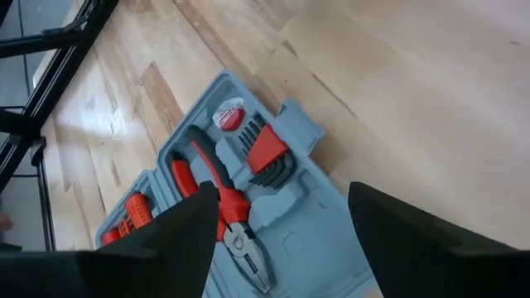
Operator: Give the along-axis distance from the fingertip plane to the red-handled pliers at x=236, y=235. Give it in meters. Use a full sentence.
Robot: The along-axis distance from the fingertips to the red-handled pliers at x=236, y=235 works out to 0.078 meters.
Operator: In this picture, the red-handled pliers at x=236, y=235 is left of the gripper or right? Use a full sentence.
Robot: For alignment with the red-handled pliers at x=236, y=235, the direction of travel is left.
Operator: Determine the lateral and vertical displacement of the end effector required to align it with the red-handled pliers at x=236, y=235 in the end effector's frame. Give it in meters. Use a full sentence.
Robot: Aligning the claw with the red-handled pliers at x=236, y=235 in the end effector's frame takes 0.031 meters left and 0.082 meters down.
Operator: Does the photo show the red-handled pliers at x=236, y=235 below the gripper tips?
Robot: Yes.
